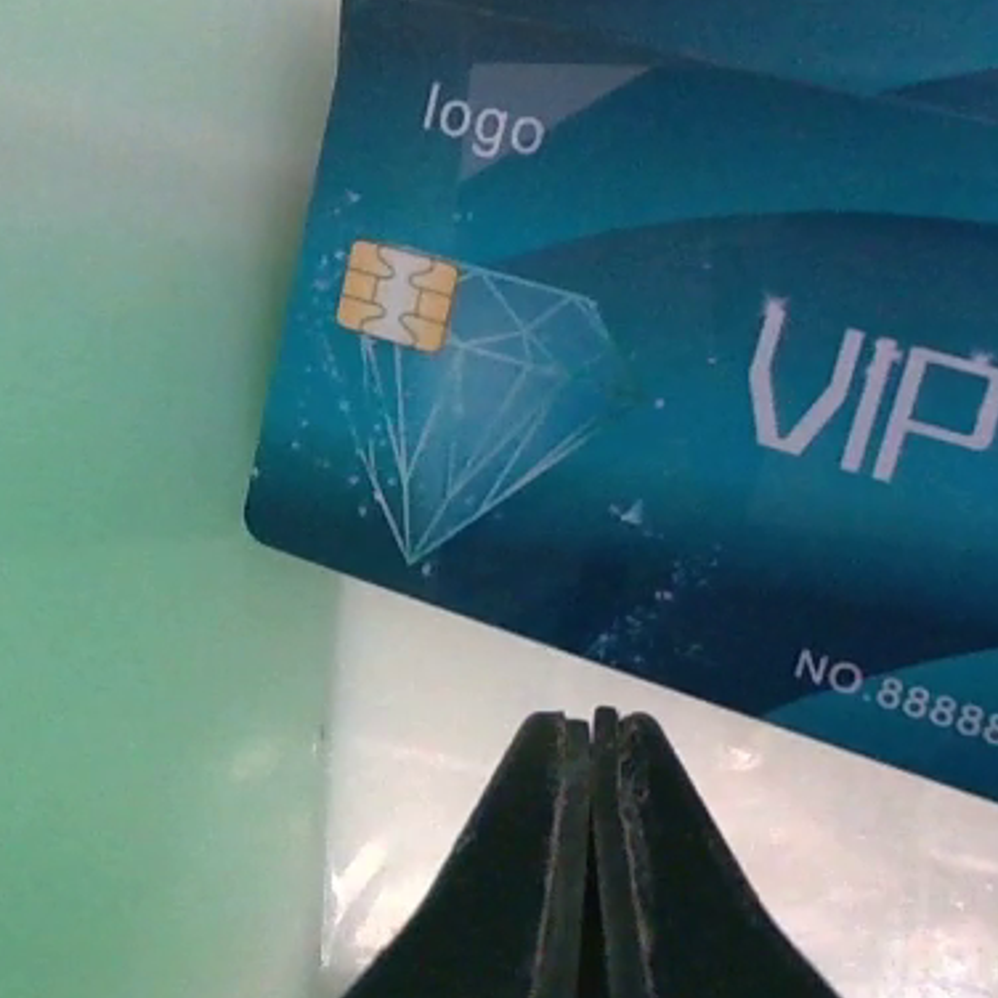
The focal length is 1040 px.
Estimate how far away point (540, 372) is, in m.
0.092
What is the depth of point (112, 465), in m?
0.084
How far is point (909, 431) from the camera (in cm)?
8.5
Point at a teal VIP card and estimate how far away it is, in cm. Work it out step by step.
Position in the image: (863, 423)
Endpoints: (735, 709), (865, 102)
Span in the image = √((865 - 735)² + (709 - 102)²) = 621 px
True span ≈ 5.3 cm
Distance from the camera = focal length × true span / span in the image = 1040 × 5.3 / 621 = 8.9 cm
